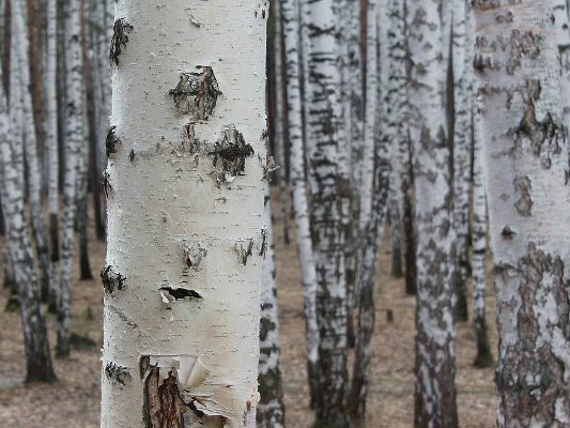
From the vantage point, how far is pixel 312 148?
24.7 ft

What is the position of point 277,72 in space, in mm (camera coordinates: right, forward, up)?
(-155, 20690, 2922)

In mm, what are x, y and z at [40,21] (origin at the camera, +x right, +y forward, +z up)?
(-6238, 25420, 4891)

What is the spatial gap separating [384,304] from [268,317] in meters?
8.71

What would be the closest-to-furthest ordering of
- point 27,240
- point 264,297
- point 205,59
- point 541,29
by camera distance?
point 205,59, point 541,29, point 264,297, point 27,240

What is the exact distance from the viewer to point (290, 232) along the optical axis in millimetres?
24307

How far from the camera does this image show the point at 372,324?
8.66 m

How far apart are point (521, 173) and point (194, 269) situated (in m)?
2.25

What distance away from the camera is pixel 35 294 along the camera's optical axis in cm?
1011

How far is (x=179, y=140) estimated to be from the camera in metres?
1.52

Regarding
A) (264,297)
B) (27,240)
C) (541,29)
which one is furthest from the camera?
(27,240)

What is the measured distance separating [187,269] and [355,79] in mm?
12952

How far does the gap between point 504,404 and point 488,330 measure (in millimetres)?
9769

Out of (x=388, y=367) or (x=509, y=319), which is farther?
(x=388, y=367)

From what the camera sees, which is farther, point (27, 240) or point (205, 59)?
point (27, 240)

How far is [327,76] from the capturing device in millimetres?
7385

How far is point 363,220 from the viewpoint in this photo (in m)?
10.9

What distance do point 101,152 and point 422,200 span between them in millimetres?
17496

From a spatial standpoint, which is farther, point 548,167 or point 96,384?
point 96,384

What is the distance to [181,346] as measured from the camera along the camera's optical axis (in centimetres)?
153

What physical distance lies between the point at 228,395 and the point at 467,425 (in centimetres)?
732

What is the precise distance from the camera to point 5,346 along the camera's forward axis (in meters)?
12.6

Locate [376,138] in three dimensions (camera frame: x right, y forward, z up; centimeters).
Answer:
(118, 1294, 97)
